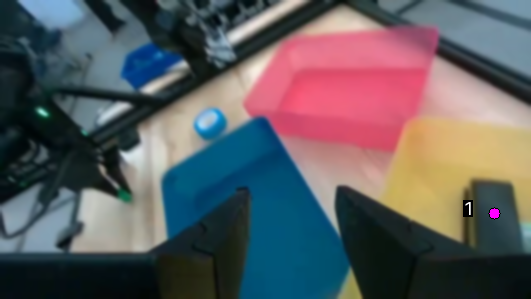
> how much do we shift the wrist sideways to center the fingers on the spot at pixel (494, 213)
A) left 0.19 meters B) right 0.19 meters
B
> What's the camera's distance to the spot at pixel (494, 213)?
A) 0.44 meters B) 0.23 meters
B
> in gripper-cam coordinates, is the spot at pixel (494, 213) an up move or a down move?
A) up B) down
B
